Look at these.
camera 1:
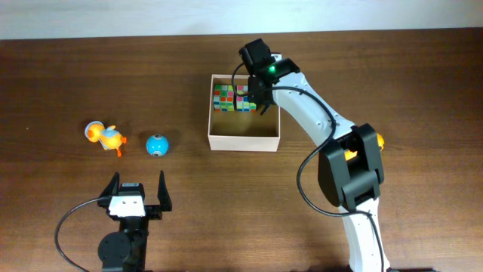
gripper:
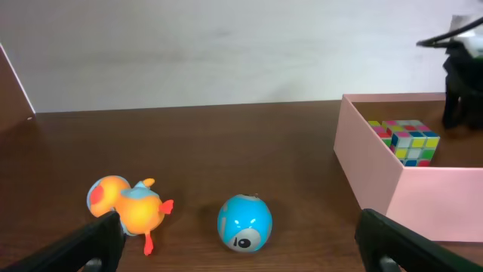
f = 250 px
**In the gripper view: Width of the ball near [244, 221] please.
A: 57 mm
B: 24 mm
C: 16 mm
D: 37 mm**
A

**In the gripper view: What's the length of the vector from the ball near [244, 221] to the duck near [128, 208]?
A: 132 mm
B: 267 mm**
A

